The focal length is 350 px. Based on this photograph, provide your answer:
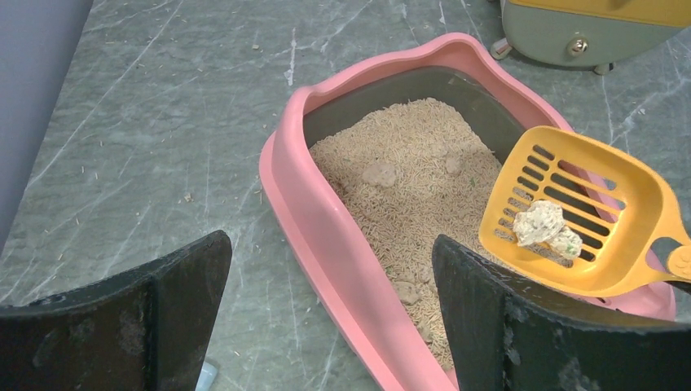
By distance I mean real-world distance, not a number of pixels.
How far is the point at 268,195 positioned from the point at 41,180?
0.871 ft

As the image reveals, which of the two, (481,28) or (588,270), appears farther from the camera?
(481,28)

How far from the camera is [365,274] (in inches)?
9.79

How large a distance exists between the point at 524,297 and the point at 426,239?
0.296 m

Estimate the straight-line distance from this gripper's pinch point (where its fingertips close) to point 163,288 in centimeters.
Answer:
7.0

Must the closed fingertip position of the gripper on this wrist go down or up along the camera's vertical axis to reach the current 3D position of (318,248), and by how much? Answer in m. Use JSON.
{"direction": "down", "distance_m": 0.024}

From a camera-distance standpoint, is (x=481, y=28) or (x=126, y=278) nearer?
(x=126, y=278)

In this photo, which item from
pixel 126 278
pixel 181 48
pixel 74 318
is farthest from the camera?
pixel 181 48

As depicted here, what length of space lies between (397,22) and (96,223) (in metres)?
0.466

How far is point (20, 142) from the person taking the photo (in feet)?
1.265

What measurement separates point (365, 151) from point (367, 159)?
10 mm

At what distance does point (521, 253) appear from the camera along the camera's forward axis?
0.848ft

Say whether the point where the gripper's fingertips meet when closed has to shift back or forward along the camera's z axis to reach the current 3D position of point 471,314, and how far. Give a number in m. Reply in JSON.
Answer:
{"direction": "back", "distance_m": 0.046}

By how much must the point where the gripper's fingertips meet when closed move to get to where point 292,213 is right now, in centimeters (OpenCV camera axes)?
(-3.9, -0.4, 15.7)

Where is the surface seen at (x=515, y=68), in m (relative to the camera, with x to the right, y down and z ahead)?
(0.243, -0.184, 0.495)

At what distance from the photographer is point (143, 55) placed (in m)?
0.453

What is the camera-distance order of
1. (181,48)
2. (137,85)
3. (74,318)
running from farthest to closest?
1. (181,48)
2. (137,85)
3. (74,318)

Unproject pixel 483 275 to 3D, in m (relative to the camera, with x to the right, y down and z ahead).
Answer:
(0.038, 0.021, 0.096)

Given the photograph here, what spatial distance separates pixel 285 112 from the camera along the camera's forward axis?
285mm

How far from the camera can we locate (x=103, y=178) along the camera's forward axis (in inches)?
14.99

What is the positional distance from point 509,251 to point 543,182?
2.22 inches

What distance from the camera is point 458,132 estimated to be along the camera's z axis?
42.1cm

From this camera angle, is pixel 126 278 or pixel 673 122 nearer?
pixel 126 278

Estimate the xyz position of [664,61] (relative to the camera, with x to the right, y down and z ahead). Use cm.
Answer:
(48.3, -20.6, 52.5)

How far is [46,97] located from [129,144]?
0.126 m

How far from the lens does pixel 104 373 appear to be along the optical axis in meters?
0.071

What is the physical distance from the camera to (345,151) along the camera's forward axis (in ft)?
1.300
